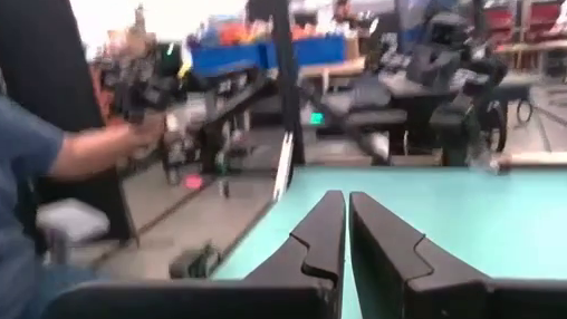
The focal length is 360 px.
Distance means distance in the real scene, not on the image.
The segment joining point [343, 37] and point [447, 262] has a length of 85 inches.
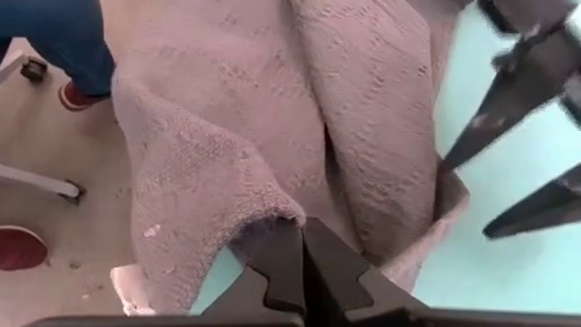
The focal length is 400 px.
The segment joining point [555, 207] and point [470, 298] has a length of 4 inches.
